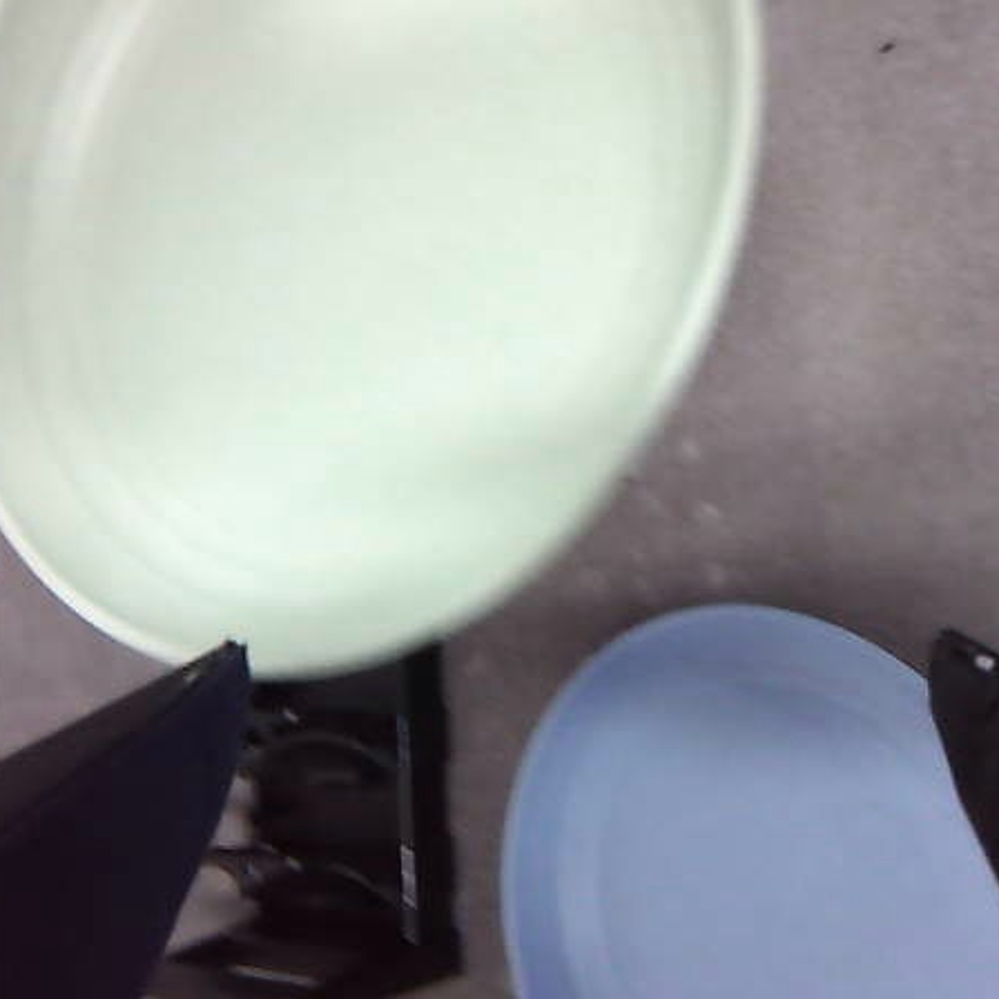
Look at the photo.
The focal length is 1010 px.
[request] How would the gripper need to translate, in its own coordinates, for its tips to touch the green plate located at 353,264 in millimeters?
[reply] Left by 58 millimeters, up by 31 millimeters and forward by 138 millimeters
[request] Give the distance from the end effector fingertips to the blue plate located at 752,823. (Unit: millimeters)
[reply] 41 millimeters
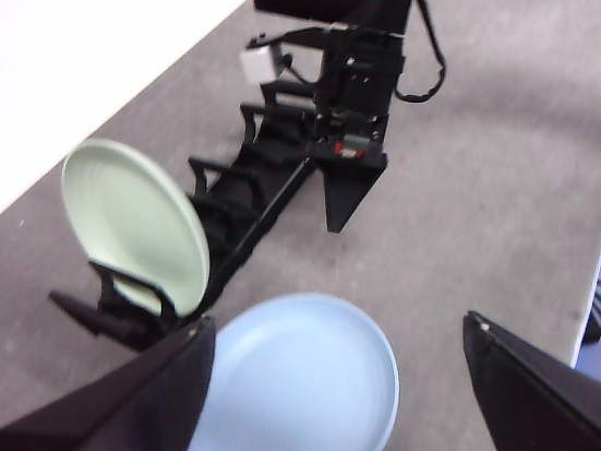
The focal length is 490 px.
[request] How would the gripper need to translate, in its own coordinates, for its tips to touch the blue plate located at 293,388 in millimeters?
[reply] Left by 44 millimeters, down by 230 millimeters and forward by 278 millimeters
